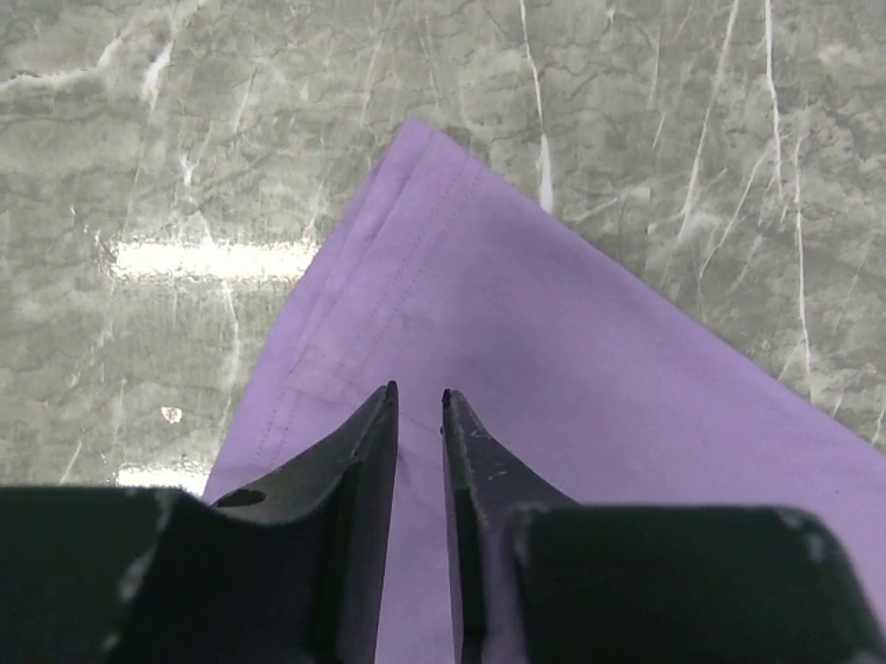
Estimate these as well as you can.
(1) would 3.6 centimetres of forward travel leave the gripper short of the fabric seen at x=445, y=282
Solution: yes
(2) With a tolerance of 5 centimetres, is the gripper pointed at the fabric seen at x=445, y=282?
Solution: yes
